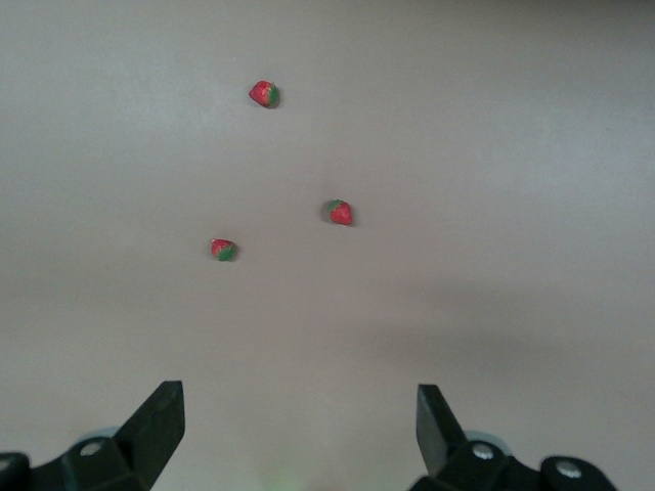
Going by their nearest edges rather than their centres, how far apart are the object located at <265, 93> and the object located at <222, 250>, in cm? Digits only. 19
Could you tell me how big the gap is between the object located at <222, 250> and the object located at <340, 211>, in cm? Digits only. 14
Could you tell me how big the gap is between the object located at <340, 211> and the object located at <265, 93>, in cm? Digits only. 15
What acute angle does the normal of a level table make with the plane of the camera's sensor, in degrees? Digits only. 79
